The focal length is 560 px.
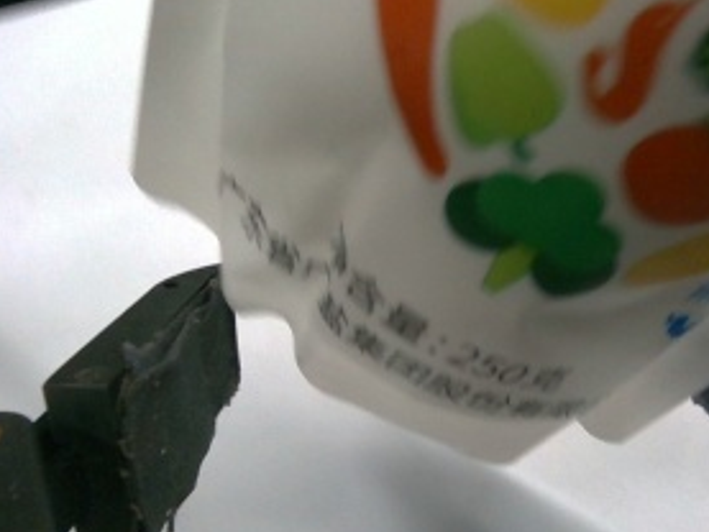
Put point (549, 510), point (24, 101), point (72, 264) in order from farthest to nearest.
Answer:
point (24, 101), point (72, 264), point (549, 510)

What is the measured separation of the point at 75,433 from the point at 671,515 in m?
0.126

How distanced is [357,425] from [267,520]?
3.1cm

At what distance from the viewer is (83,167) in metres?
0.242

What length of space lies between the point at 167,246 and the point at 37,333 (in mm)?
48

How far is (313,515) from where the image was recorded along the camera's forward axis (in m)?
0.132

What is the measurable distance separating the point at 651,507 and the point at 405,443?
6.1 centimetres

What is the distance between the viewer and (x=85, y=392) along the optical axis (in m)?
0.067

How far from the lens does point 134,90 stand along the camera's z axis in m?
0.291

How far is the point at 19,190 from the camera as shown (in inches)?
9.18

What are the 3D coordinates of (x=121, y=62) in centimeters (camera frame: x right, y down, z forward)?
(-12.5, -11.1, 31.4)

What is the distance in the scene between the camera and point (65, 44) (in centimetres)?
33.1

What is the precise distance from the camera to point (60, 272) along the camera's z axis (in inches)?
7.78

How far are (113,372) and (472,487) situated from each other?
0.095 m

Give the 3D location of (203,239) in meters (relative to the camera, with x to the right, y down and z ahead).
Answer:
(-0.053, -0.010, 0.205)

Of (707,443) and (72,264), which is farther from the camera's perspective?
(72,264)

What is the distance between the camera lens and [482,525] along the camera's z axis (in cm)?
12.7

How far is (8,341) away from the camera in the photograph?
17.8cm

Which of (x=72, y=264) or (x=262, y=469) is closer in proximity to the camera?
(x=262, y=469)

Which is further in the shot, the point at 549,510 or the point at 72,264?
the point at 72,264

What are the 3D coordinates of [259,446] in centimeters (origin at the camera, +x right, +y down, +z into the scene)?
(-2.4, 4.6, 14.6)

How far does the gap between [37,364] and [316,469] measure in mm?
90

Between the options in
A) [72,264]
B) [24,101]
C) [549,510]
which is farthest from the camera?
[24,101]
